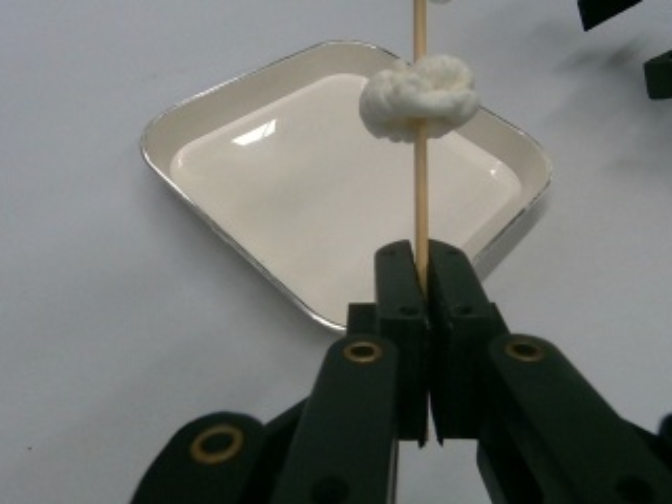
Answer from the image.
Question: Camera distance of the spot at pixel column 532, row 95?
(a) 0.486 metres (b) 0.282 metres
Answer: (b) 0.282 metres

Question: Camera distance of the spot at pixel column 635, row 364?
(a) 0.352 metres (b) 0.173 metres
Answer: (b) 0.173 metres

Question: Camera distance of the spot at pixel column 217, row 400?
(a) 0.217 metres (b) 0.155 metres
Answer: (b) 0.155 metres

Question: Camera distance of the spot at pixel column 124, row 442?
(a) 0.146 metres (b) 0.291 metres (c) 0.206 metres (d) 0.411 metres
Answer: (a) 0.146 metres

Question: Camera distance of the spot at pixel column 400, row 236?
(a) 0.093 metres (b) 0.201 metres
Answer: (b) 0.201 metres

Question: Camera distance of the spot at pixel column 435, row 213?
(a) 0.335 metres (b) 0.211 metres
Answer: (b) 0.211 metres

